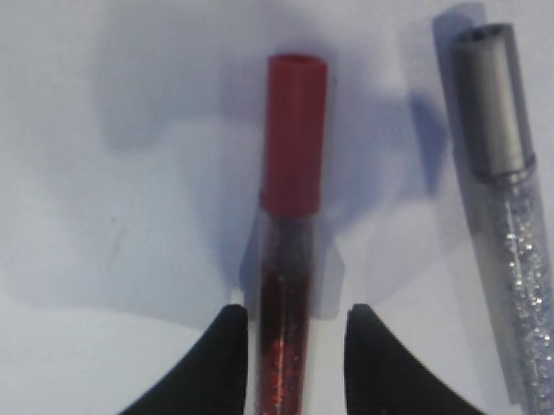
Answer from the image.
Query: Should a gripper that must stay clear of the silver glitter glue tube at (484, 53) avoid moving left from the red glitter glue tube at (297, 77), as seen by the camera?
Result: No.
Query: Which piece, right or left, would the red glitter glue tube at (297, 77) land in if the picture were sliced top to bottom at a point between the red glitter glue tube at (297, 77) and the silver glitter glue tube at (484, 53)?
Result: Left.
